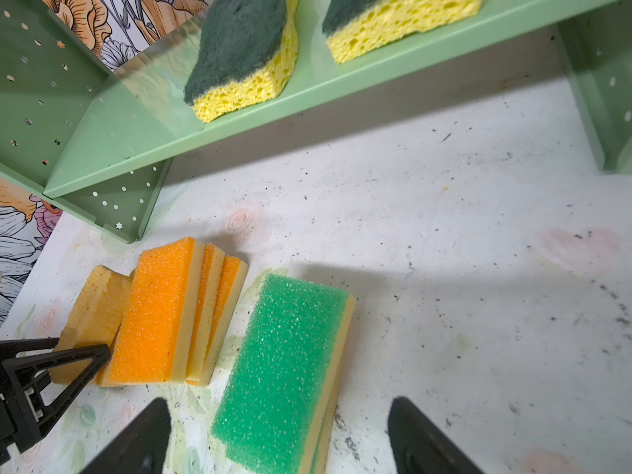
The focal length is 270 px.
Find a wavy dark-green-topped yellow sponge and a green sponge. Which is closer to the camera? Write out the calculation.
Wavy dark-green-topped yellow sponge: pixel (247, 56), depth: about 15.1 cm
Green sponge: pixel (268, 417), depth: about 17.2 cm
Compare the depths: 15.1 < 17.2
Answer: wavy dark-green-topped yellow sponge
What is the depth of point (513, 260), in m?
0.180
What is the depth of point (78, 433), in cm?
31.1
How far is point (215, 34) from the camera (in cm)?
17.9
